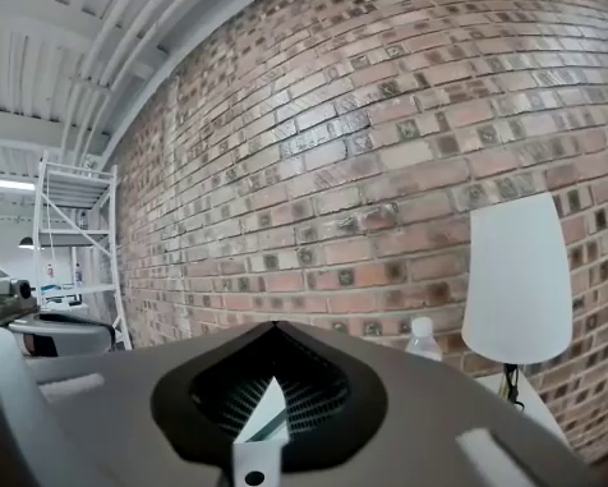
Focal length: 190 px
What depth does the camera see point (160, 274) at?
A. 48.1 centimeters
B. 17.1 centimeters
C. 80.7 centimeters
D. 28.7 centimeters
C. 80.7 centimeters
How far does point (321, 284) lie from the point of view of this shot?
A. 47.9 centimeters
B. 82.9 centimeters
A. 47.9 centimeters
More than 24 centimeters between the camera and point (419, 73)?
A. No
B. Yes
B. Yes
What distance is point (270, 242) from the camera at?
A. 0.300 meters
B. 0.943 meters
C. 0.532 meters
C. 0.532 meters
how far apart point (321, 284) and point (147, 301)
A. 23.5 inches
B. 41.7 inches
B. 41.7 inches
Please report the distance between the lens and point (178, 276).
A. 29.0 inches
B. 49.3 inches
A. 29.0 inches
